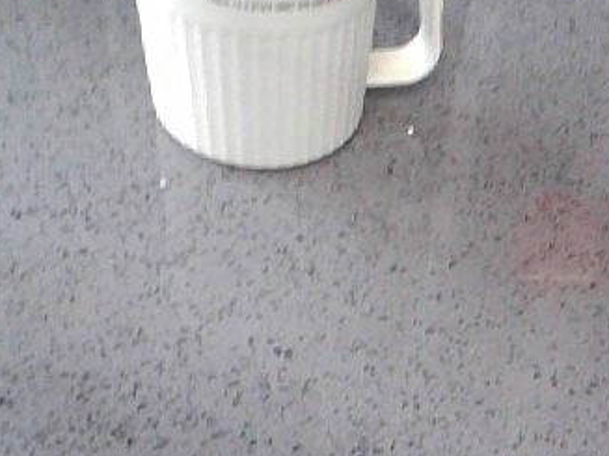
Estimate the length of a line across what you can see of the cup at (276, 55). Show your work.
Actual size: about 11.0 cm
Edge pixels: (146, 55), (438, 55)
Apparent size = 438 - 146 = 292 px
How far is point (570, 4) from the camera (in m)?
0.424
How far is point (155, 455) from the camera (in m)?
0.249
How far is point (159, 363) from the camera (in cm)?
26.8
